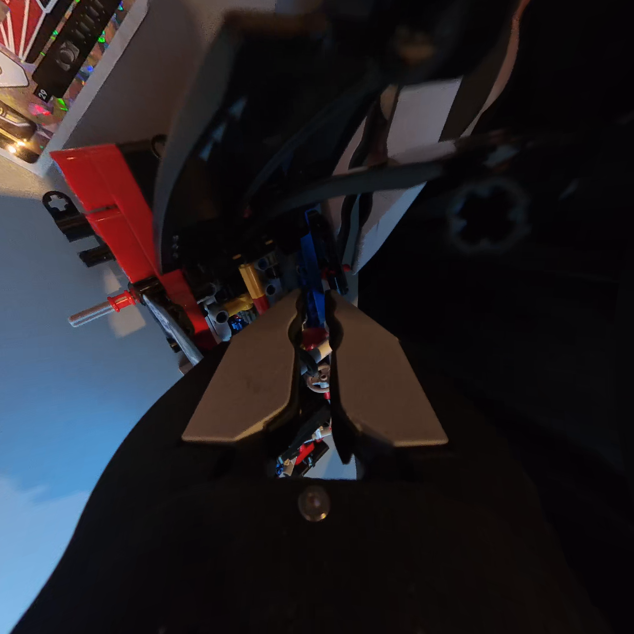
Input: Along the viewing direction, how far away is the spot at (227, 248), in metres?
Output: approximately 0.10 metres
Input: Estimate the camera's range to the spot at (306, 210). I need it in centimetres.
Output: approximately 13 centimetres
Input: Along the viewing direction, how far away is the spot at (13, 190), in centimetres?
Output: approximately 10 centimetres
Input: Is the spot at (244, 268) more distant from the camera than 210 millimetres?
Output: no
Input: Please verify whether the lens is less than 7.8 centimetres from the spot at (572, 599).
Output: yes
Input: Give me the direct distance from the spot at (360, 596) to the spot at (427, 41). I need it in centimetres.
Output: approximately 9 centimetres
